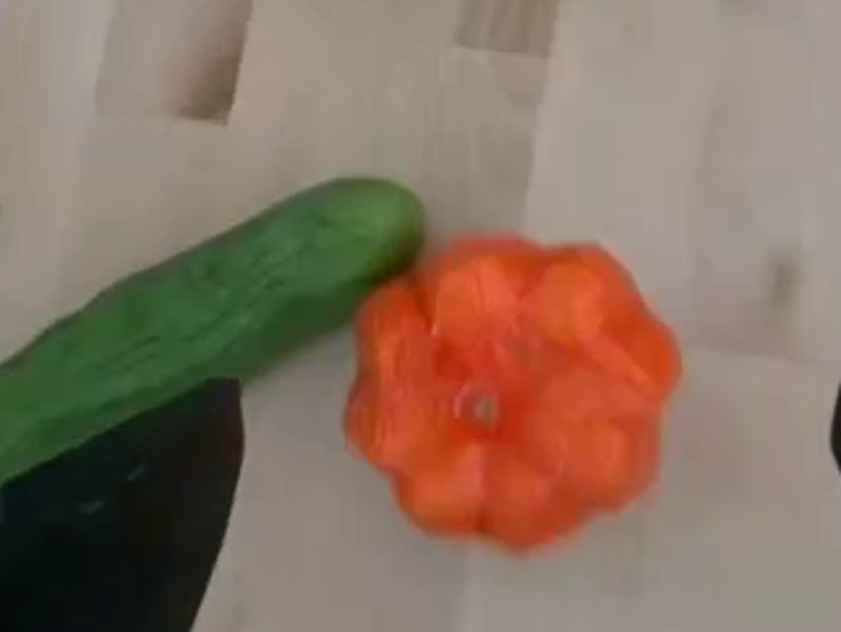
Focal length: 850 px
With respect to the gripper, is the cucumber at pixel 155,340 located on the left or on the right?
Left.
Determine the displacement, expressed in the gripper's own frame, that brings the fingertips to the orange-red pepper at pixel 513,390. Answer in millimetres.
1 millimetre right, 31 millimetres down, 61 millimetres forward.
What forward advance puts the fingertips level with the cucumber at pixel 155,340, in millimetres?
101 millimetres.
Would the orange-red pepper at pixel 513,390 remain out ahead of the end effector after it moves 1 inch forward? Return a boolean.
True
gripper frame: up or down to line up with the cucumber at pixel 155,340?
Move the gripper down.
